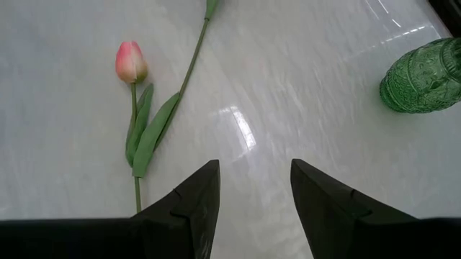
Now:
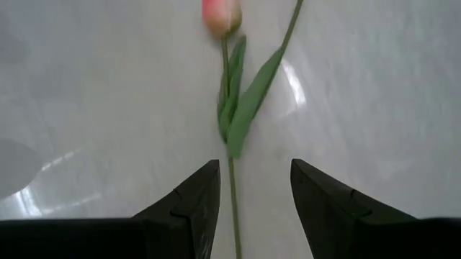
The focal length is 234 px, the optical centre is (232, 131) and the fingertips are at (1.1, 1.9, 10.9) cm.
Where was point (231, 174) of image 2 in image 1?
[137, 191]
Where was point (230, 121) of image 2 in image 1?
[136, 147]
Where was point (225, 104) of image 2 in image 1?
[132, 134]
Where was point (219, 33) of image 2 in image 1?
[128, 81]
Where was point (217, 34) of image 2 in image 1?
[126, 82]
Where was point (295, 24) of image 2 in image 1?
[191, 75]
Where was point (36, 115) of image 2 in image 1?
out of view
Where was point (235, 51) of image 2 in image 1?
[143, 95]
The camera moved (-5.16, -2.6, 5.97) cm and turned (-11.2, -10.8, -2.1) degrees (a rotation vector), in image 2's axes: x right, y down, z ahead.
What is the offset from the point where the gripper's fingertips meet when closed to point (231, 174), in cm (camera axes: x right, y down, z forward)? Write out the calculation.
In image 1: (137, 191)
Lens distortion: small
Corrected for the turn = (137, 191) rotated by (11.2, 10.8, 2.1) degrees = (186, 140)
Disparity in x = 186 − 231 = -45 px
Pixels from centre = 186 − 232 = -46 px
Depth = (focal length × move right − pixels from centre × move ahead) ÷ disparity = (234 × (-5.16) − (-46) × 5.97) ÷ (-45) = (-1207.44 − (-274.62)) ÷ (-45) = -932.82 ÷ (-45) = 20.7 cm
Right of the camera = (x − centre x) × depth ÷ focal length = (231 − 232) × 20.7 ÷ 234 = -0.1 cm
Down from the camera = (y − centre y) × depth ÷ focal length = (174 − 131) × 20.7 ÷ 234 = 3.8 cm
From the fingertips = (right, down, depth) − fingertips = (-0.1, 3.8, 20.7) − (1.1, 1.9, 10.9) = (-1.2, 1.9, 9.8) cm
Is that point where the fingertips would close? no
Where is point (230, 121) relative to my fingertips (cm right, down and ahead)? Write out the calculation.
In image 1: (136, 147)
Lens distortion: small
Corrected for the turn = (136, 147) rotated by (11.2, 10.8, 2.1) degrees = (184, 99)
Disparity in x = 184 − 230 = -46 px
Pixels from centre = 184 − 232 = -48 px
Depth = (focal length × move right − pixels from centre × move ahead) ÷ disparity = (234 × (-5.16) − (-48) × 5.97) ÷ (-46) = (-1207.44 − (-286.56)) ÷ (-46) = -920.88 ÷ (-46) = 20.0 cm
Right of the camera = (x − centre x) × depth ÷ focal length = (230 − 232) × 20.0 ÷ 234 = -0.2 cm
Down from the camera = (y − centre y) × depth ÷ focal length = (121 − 131) × 20.0 ÷ 234 = -0.9 cm
From the fingertips = (right, down, depth) − fingertips = (-0.2, -0.9, 20.0) − (1.1, 1.9, 10.9) = (-1.3, -2.8, 9.1) cm
Is that point where the fingertips would close? no
